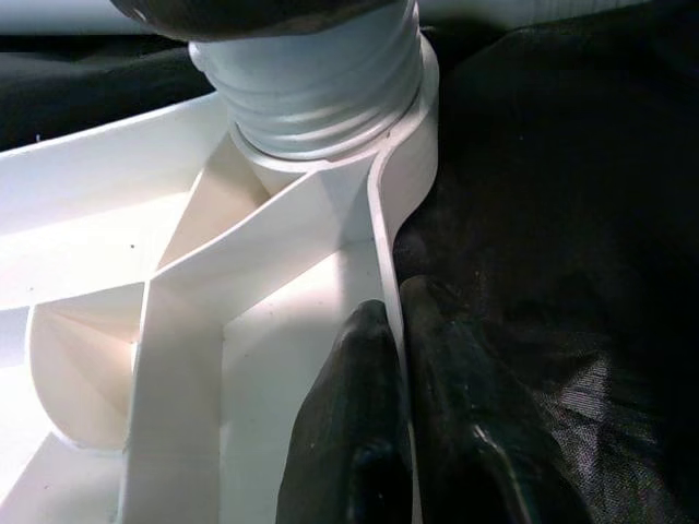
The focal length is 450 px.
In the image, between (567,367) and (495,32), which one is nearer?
(567,367)

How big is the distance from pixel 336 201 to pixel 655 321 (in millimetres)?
85

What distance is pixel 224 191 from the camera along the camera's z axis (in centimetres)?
15.3

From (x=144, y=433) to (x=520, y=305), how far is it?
9.8 cm

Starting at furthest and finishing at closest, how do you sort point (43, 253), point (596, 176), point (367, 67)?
point (43, 253) → point (596, 176) → point (367, 67)

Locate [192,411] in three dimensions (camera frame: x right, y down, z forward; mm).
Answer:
(-45, 42, 122)

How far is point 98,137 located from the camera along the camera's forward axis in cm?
15.7

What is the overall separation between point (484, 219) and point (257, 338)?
7.8cm

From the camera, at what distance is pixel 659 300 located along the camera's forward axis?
0.11 metres

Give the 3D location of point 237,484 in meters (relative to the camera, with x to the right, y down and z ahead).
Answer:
(-0.033, 0.061, 0.120)

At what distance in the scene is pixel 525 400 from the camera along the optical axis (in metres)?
0.06

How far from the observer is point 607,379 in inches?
4.10

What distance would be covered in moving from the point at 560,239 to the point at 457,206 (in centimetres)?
3.0

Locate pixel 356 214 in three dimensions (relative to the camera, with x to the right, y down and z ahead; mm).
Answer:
(0, -13, 130)

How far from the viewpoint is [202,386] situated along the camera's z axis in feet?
0.42

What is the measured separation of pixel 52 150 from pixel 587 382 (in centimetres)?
18.6

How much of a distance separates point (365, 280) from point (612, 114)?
9.0 centimetres

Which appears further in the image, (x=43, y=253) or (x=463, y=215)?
(x=43, y=253)

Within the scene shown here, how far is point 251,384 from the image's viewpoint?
0.13 m

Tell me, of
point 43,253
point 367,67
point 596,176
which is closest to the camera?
point 367,67

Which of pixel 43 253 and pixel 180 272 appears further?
pixel 43 253

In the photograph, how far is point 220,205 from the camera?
152 mm

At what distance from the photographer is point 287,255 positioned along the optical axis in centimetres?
13.7
